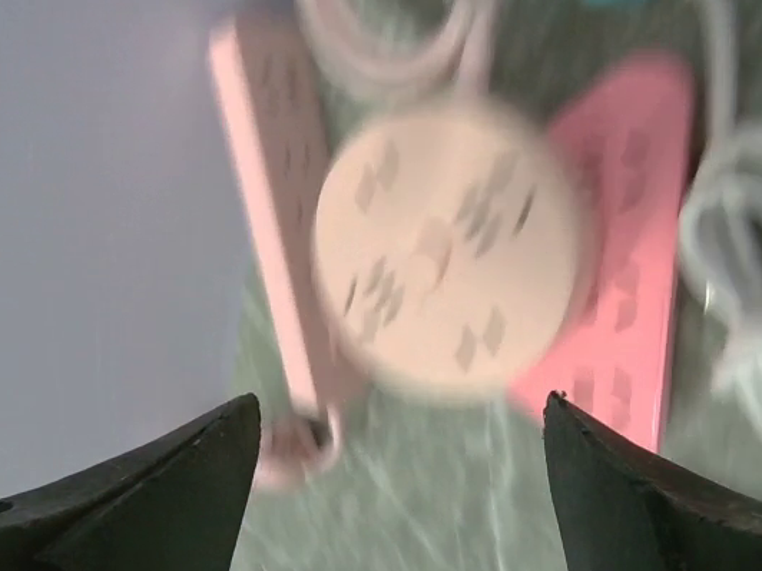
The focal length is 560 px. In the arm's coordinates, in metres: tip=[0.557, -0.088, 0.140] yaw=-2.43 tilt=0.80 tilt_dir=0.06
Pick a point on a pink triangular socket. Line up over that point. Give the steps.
Pink triangular socket: at (623, 135)
Where the gripper would land: (498, 349)
Gap right in the picture ≈ 0.017 m
Gap up in the picture ≈ 0.064 m
Picture right, in the arm's axes = (cos(yaw), sin(yaw)) = (cos(-2.43), sin(-2.43)) = (-0.757, -0.653)
Picture up, in the arm's axes = (-sin(yaw), cos(yaw)) = (0.653, -0.757)
Move = gap right × picture right + gap up × picture up = 0.017 × (-0.757, -0.653) + 0.064 × (0.653, -0.757) = (0.029, -0.060) m
Target = tip + move = (0.557, -0.088) + (0.029, -0.060) = (0.586, -0.148) m
Length of the move = √(0.029² + (-0.060)²) = 0.067 m
Lined up before moving (within 0.02 m)? 0.067 ≥ 0.02, so no
